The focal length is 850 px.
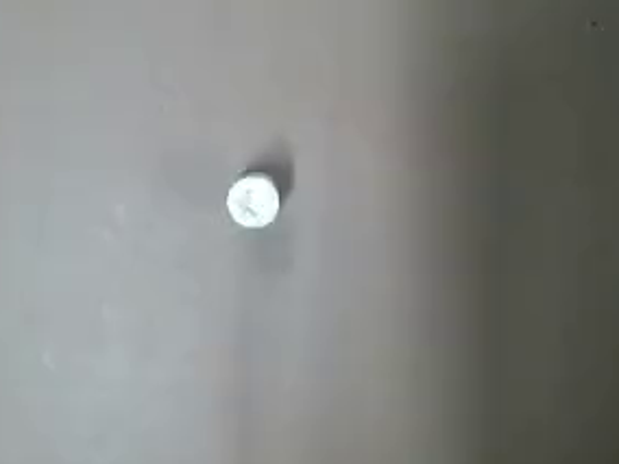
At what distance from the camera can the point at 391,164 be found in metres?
0.594

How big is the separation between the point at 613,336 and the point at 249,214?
28.1cm

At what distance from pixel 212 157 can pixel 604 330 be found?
1.005ft

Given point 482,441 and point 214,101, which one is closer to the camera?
point 214,101

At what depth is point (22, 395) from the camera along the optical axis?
61.7 centimetres

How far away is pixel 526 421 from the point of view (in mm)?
626

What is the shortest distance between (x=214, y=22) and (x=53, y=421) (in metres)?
0.314

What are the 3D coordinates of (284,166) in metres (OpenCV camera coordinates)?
(-0.018, -0.045, 0.593)

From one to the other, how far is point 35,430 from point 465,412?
12.58 inches

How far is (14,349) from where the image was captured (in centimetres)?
61.1

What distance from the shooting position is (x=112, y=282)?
0.604 metres

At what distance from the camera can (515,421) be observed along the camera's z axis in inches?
24.65

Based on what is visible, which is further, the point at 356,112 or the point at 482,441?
the point at 482,441

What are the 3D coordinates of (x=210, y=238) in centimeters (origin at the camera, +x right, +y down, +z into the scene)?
(-7.1, 0.5, 60.0)

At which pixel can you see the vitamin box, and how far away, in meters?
(253, 199), 0.548 meters

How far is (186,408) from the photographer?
621 mm

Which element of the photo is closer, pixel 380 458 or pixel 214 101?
pixel 214 101

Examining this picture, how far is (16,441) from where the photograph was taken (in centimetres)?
62.2
